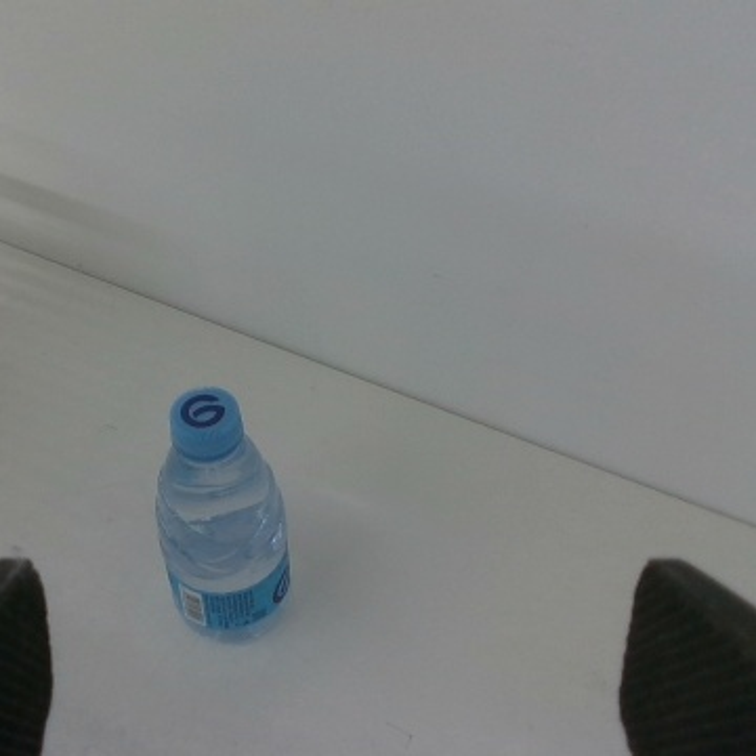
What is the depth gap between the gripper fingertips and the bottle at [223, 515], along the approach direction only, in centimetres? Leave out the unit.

29.7

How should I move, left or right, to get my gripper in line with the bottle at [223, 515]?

left

